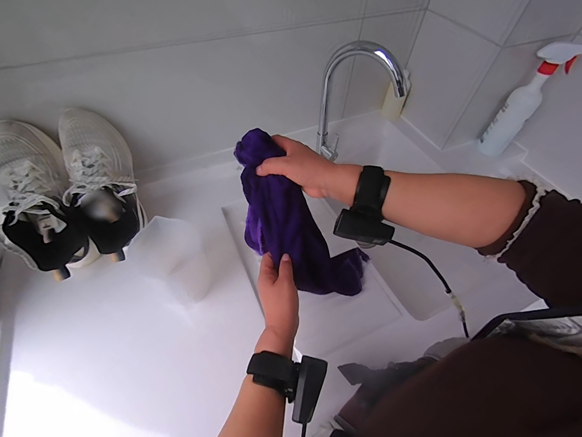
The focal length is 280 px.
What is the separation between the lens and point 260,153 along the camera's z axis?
0.372 metres

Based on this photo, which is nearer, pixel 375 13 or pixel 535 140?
pixel 375 13

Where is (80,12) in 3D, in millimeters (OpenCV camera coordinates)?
(-583, -571, 767)

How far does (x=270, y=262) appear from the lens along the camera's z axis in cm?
41.7

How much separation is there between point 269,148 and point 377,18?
0.626 metres

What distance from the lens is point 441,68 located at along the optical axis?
2.375 ft

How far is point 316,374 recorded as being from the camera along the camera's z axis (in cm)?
34.5

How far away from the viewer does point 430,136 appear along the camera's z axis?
846 mm

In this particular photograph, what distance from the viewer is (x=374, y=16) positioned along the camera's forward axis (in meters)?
0.733

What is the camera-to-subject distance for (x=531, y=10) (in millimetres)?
893

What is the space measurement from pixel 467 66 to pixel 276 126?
1.650ft

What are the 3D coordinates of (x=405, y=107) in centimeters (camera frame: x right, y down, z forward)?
(36.0, -34.8, 86.8)

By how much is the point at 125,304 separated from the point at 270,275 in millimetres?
461

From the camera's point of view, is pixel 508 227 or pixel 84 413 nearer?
pixel 508 227

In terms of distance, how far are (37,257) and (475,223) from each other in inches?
26.71

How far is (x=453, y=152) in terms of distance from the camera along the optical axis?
83.6cm

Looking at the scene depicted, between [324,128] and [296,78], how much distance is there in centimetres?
14.4

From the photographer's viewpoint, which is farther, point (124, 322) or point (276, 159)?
point (124, 322)

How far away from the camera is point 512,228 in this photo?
279 mm

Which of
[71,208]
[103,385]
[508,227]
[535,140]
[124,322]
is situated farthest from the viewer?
[535,140]

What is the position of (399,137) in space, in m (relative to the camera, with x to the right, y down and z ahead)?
(0.319, -0.238, 0.815)

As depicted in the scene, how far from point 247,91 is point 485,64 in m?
0.589

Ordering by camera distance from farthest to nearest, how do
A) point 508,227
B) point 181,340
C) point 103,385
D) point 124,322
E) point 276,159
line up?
point 181,340
point 124,322
point 103,385
point 276,159
point 508,227
